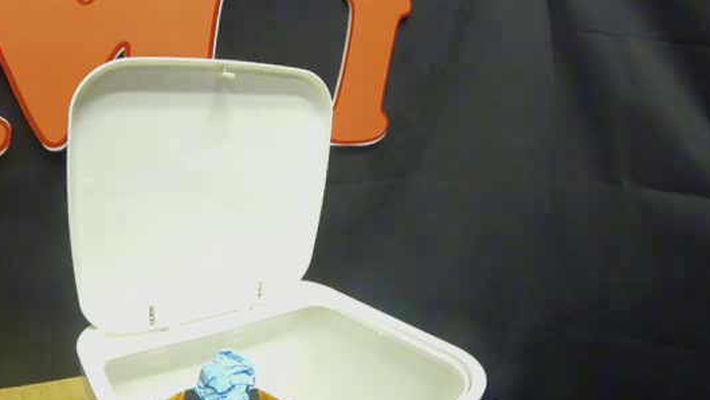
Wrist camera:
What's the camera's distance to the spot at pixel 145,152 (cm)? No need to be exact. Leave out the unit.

23

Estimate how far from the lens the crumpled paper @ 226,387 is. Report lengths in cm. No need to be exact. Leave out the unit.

12

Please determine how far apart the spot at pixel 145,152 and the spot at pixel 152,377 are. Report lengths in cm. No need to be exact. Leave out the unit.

18

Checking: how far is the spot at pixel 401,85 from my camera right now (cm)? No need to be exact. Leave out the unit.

68

